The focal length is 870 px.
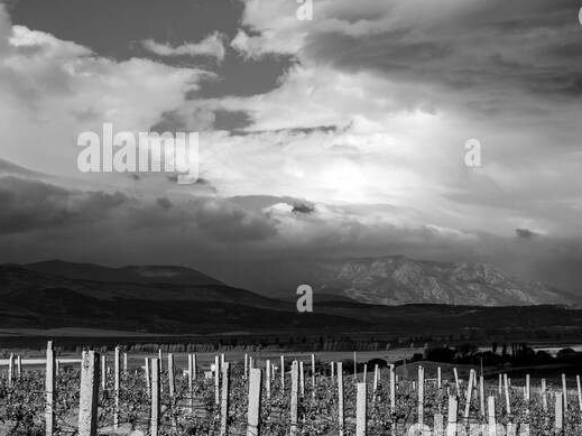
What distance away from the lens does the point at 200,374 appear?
6689 centimetres

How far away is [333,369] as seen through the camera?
68.8 metres

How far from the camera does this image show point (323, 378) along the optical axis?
52926mm

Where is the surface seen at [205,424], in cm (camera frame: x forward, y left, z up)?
(2592, 261, -617)

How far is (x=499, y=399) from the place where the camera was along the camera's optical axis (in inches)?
1804

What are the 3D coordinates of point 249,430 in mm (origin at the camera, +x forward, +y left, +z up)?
(12865, 651, -3133)

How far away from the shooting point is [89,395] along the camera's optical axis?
9.27 m

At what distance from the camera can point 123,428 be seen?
82.1ft

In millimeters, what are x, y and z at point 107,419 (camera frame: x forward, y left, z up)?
(28125, 6098, -6690)

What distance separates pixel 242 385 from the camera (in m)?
52.9

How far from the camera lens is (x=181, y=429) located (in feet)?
90.3

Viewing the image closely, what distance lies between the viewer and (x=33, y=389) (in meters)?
34.6
